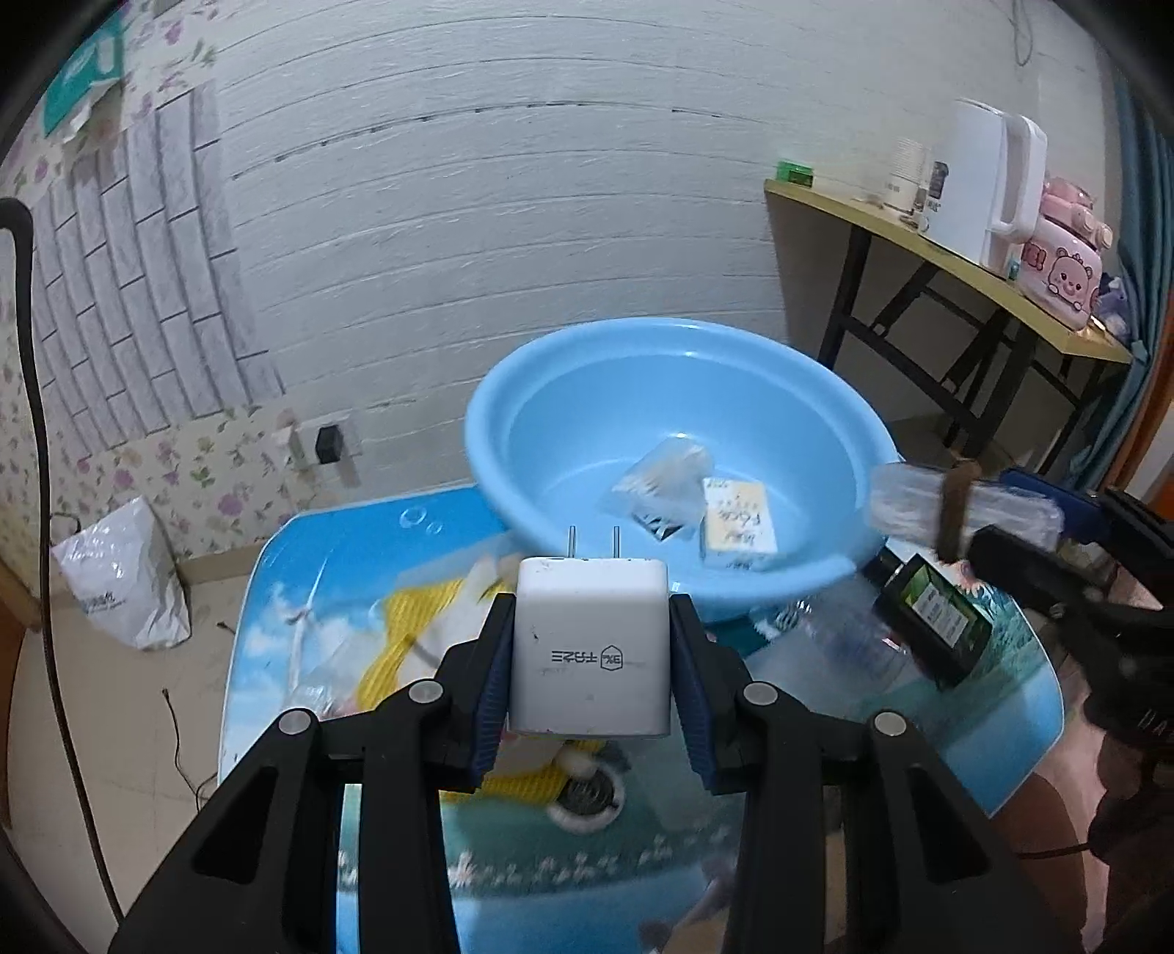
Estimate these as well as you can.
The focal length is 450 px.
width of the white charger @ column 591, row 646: 3.8 cm
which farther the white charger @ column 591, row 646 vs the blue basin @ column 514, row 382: the blue basin
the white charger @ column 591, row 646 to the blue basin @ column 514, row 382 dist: 21.6 cm
